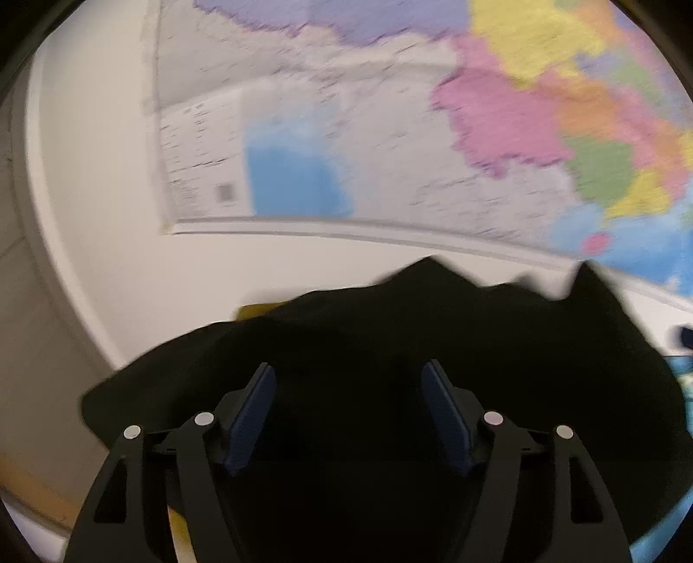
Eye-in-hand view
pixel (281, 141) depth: 21 cm
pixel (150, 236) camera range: 32 cm
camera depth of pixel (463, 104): 15 cm
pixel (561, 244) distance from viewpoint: 19 cm
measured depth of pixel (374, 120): 18 cm
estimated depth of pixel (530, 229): 19 cm
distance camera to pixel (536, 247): 20 cm
